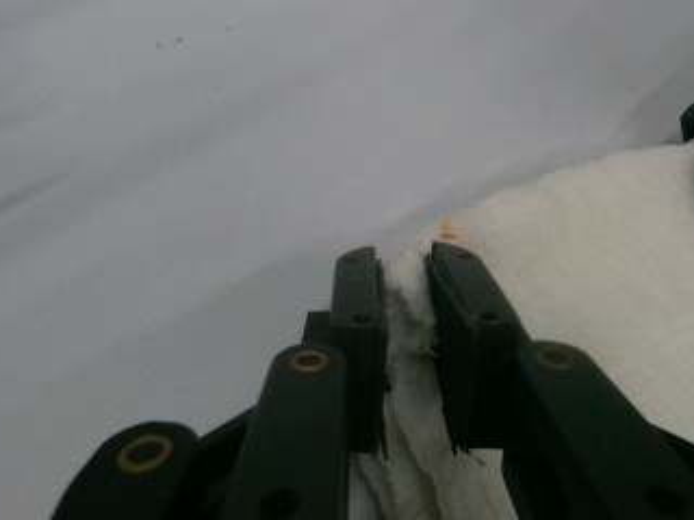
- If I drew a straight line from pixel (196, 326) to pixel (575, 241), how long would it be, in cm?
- 8.5 centimeters
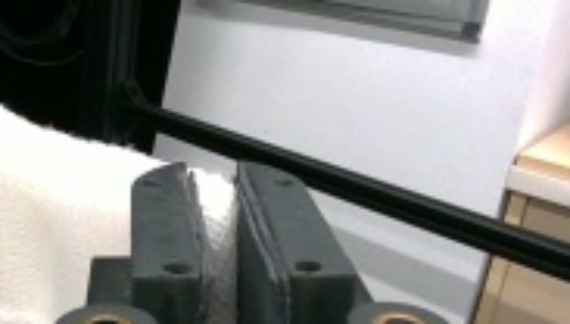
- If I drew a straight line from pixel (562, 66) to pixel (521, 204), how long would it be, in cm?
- 26.6 centimeters
